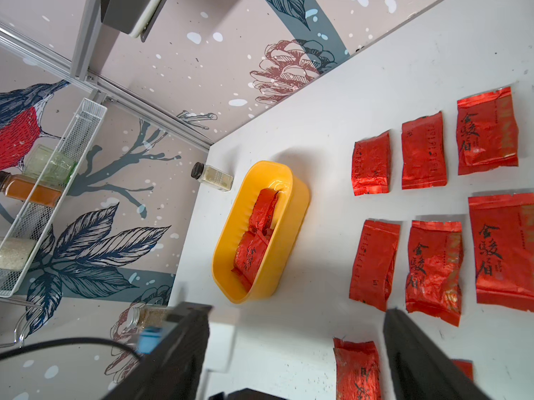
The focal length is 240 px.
For the fingers to line up with the red foil tea bag located at (513, 283), the hand should shift 21 cm right.
From where the picture was taken, the red foil tea bag located at (513, 283) is about 22 cm away.
Relative to my fingers, the yellow plastic storage box located at (267, 174) is on my left.
